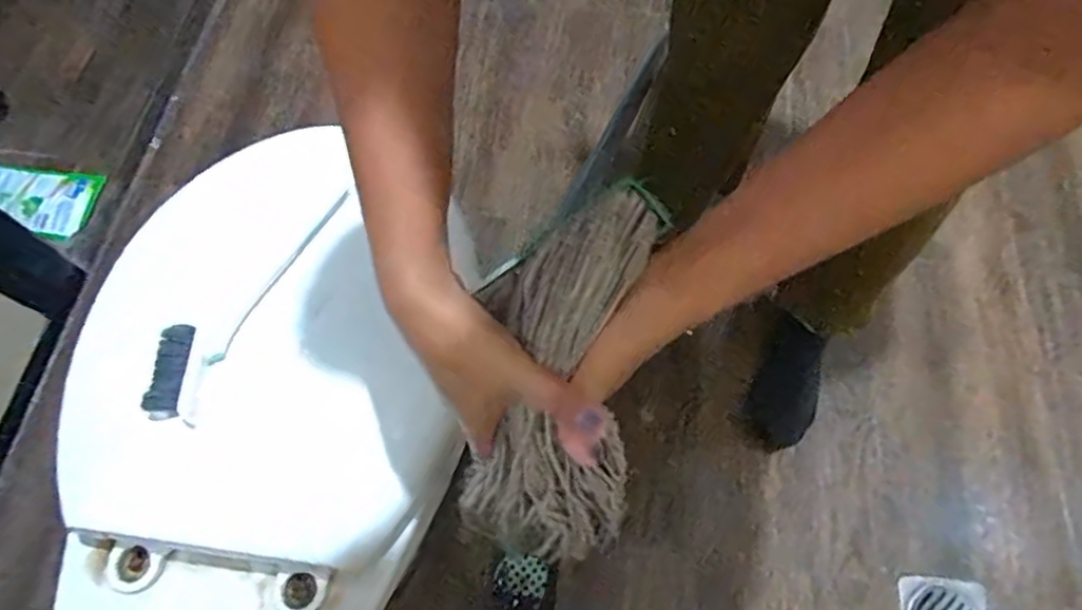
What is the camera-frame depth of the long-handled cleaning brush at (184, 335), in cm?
57.3
